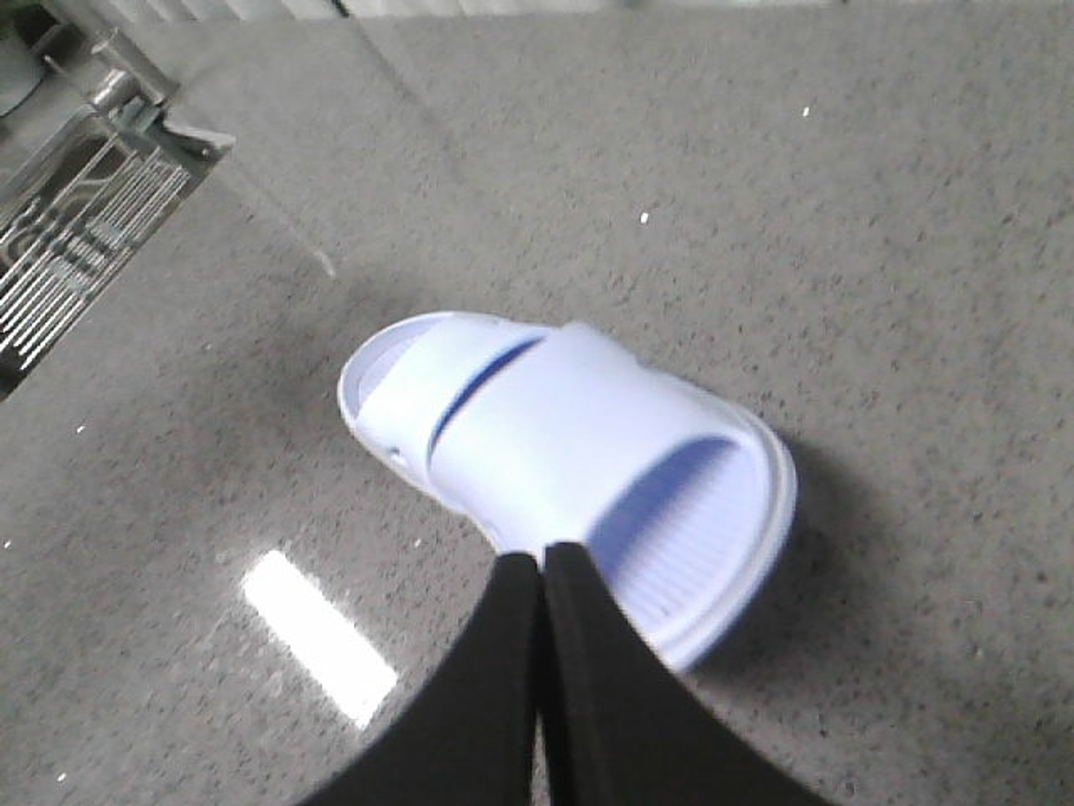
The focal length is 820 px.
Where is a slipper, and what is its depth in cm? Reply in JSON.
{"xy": [534, 429], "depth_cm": 28.7}
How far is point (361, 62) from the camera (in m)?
0.804
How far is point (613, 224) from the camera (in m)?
0.482
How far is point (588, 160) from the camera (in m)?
0.530
